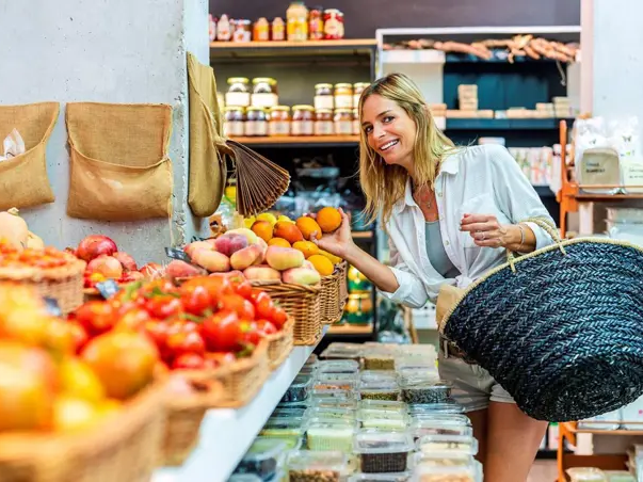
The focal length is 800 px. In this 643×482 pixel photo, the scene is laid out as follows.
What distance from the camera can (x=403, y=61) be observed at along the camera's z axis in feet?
18.7

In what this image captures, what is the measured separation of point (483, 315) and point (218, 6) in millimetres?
4463

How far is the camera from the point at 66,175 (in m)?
2.60

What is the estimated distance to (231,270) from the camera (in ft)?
6.47

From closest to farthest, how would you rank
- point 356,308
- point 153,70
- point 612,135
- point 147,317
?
point 147,317, point 153,70, point 612,135, point 356,308

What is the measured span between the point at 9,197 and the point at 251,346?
151cm

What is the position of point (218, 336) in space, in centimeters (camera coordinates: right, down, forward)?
(-16, 15, 123)

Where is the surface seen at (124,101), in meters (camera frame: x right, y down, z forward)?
(-0.63, -0.44, 2.57)

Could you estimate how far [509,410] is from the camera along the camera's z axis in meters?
2.56

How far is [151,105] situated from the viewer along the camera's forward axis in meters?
2.55

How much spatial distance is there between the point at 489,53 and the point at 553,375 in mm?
4104

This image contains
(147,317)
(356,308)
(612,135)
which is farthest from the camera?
(356,308)

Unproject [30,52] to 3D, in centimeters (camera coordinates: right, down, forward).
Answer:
(-92, -60, 257)

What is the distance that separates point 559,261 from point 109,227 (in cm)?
143

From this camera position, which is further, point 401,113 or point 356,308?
point 356,308

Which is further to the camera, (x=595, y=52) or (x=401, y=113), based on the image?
(x=595, y=52)

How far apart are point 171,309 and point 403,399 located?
58.4 inches

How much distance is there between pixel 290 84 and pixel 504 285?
359cm

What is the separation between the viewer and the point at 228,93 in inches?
196

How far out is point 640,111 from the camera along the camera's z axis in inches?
162

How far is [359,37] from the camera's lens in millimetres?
5988

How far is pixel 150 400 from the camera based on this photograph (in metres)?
0.79

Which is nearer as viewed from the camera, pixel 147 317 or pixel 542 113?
pixel 147 317
